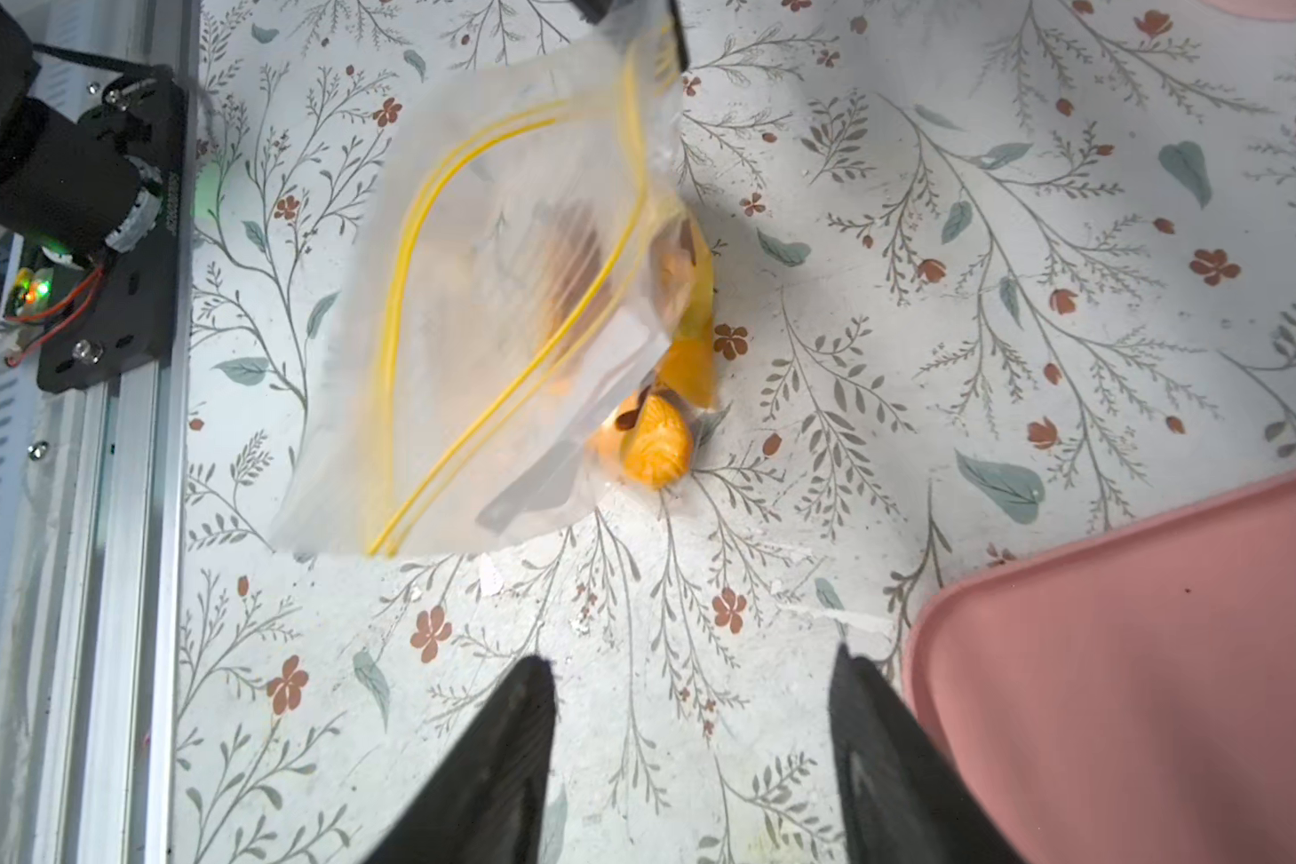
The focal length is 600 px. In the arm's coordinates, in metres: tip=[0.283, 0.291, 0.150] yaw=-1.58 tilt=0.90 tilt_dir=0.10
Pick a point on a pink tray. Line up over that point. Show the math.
Pink tray: at (1255, 695)
Spot straight below the gripper: (752, 669)
Offset right in the image ≈ 0.161 m
Offset up in the image ≈ -0.005 m
Image right, in the arm's axes = (cos(yaw), sin(yaw)) = (cos(-1.58), sin(-1.58)) = (-0.009, -1.000)
Image up, in the arm's axes = (-sin(yaw), cos(yaw)) = (1.000, -0.009)
Move = offset right × image right + offset up × image up = 0.161 × (-0.009, -1.000) + (-0.005) × (1.000, -0.009) = (-0.006, -0.161) m
Target = tip + move = (0.283, 0.291) + (-0.006, -0.161) = (0.277, 0.130) m
Length of the move = √((-0.006)² + (-0.161)²) = 0.161 m
Lined up already (within 0.02 m)? 0.161 ≥ 0.02, so no
